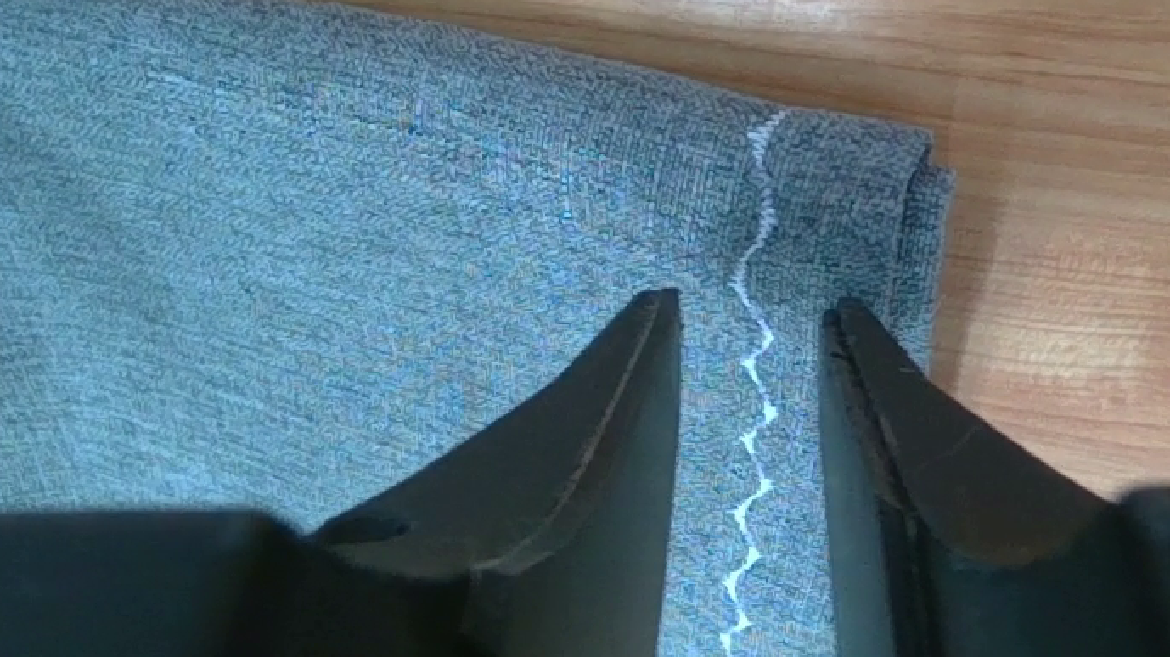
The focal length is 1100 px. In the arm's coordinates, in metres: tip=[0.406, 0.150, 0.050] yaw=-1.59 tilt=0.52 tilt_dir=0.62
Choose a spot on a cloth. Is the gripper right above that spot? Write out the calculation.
Cloth: pixel (238, 226)
Where the gripper would land: (789, 244)
Gap right in the picture: about -0.115 m
Gap up in the picture: about -0.019 m
Picture right, in the arm's axes = (cos(yaw), sin(yaw)) = (cos(-1.59), sin(-1.59)) = (-0.019, -1.000)
Picture up, in the arm's axes = (-sin(yaw), cos(yaw)) = (1.000, -0.019)
Move = gap right * picture right + gap up * picture up = -0.115 * (-0.019, -1.000) + (-0.019) * (1.000, -0.019) = (-0.017, 0.115) m
Target = tip + move = (0.406, 0.150) + (-0.017, 0.115) = (0.389, 0.265) m
Length of the move = sqrt((-0.017)^2 + 0.115^2) = 0.116 m
Lined up (within 0.02 m)? 0.116 >= 0.02, so no
